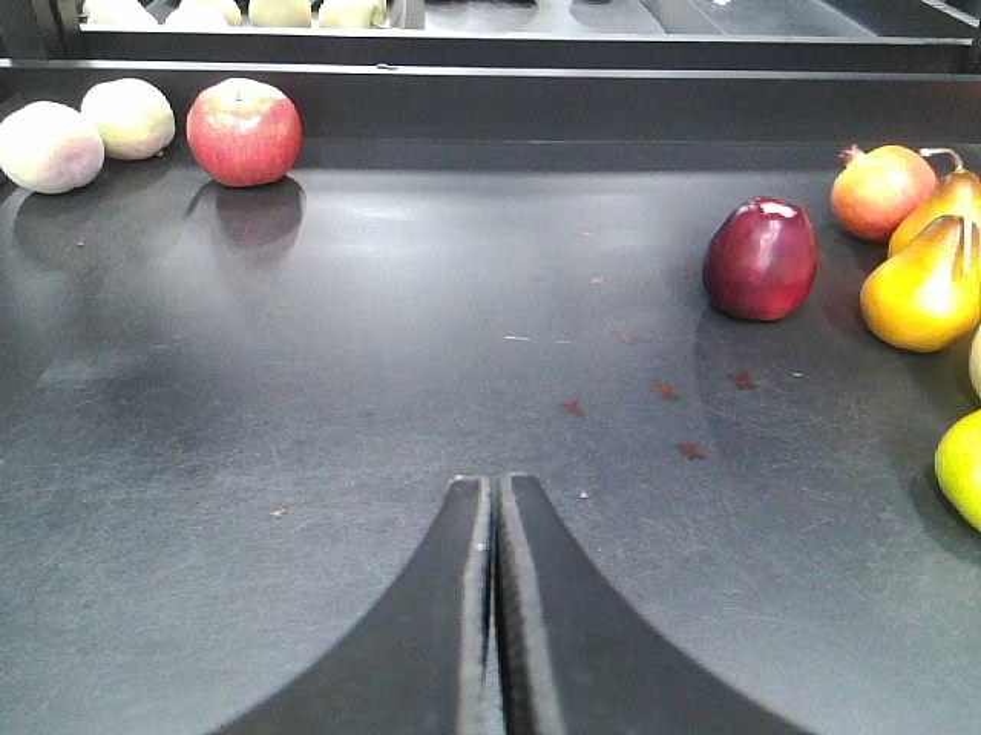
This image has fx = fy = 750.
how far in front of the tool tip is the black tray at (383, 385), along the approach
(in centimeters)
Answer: Around 34.8 centimeters forward.
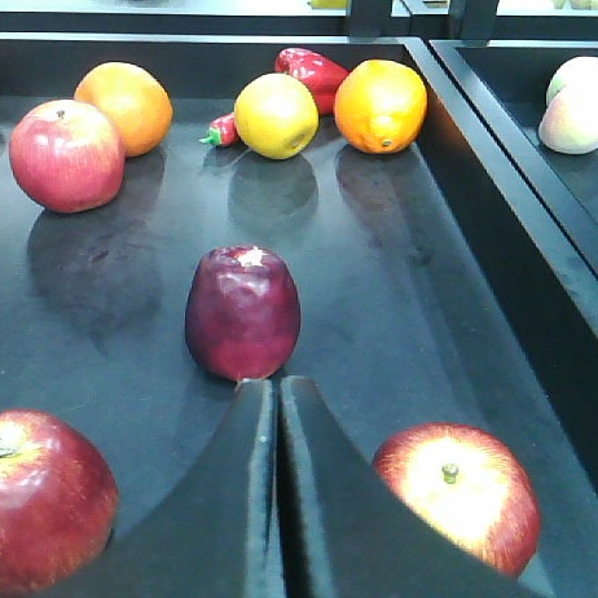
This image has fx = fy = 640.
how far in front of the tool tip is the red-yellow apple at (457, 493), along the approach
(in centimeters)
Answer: Around 12.0 centimeters forward.
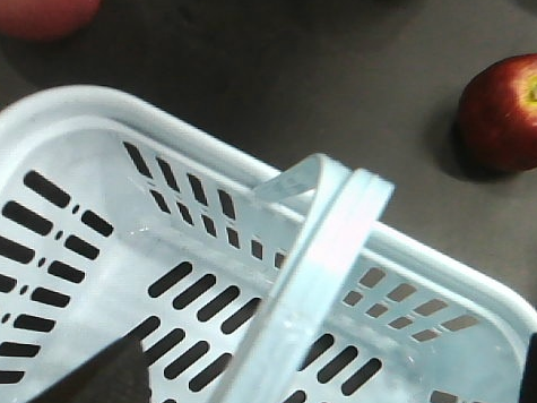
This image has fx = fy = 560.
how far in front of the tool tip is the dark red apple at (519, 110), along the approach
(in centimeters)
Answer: Around 24.9 centimeters forward.
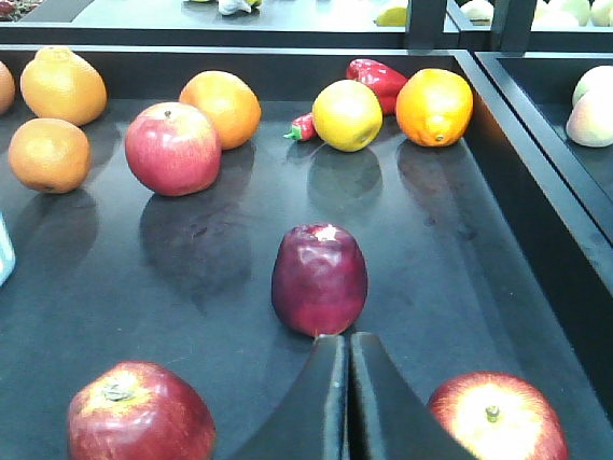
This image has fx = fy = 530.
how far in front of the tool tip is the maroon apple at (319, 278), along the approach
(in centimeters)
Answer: Around 24.1 centimeters forward.
